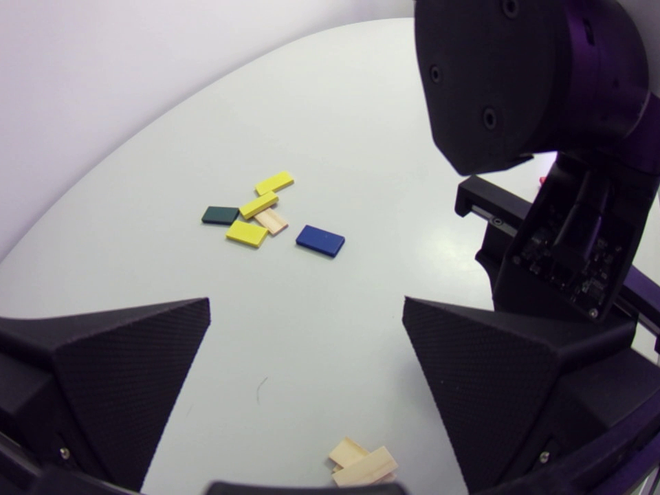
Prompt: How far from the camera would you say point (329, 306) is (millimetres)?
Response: ~254 millimetres

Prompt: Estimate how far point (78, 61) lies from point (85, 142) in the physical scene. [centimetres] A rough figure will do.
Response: ~17 centimetres

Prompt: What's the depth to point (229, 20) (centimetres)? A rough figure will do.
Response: ~56 centimetres

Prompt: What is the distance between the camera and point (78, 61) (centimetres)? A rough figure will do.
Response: ~36 centimetres

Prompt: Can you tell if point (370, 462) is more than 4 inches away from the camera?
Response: Yes

